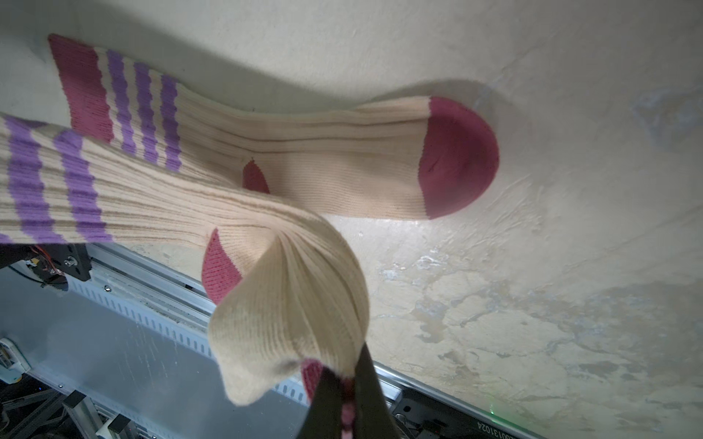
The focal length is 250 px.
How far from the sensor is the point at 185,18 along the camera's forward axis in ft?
0.516

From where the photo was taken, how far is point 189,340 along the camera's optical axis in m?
0.331

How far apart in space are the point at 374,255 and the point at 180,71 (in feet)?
0.614

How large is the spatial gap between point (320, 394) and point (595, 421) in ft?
0.947

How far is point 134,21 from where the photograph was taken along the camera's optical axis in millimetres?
167

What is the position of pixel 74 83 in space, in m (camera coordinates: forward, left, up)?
(0.191, 0.211, 0.097)

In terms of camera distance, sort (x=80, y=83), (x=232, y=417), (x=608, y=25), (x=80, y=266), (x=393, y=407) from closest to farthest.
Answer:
(x=608, y=25) < (x=80, y=83) < (x=393, y=407) < (x=80, y=266) < (x=232, y=417)

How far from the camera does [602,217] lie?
0.144m

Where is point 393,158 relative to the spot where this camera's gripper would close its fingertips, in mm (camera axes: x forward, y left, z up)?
(64, -29, 86)

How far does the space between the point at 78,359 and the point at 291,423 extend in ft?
1.491

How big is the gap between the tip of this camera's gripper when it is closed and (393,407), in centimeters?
24.0

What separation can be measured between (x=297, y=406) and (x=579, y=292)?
33.6 centimetres

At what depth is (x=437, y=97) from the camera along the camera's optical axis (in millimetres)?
139

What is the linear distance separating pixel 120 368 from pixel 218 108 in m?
0.519

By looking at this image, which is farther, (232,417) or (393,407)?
(232,417)

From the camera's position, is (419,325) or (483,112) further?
(419,325)

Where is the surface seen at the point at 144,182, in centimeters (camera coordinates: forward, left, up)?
(13.5, 11.1, 1.8)

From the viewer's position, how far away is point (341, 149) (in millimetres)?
167

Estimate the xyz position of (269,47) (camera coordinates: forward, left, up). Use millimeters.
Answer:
(152, 48, 97)

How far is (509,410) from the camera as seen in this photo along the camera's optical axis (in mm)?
232

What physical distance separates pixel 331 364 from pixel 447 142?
4.91 inches

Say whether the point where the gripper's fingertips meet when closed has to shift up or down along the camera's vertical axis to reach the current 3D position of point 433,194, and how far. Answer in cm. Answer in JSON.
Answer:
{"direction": "up", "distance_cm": 6.5}

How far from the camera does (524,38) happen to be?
0.120m

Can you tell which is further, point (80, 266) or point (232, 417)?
point (232, 417)

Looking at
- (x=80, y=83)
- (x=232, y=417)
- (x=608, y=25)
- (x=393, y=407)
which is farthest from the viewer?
(x=232, y=417)

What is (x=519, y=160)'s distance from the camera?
0.143m

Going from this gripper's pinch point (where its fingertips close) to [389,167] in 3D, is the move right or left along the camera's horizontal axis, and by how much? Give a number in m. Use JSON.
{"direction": "right", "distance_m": 0.027}
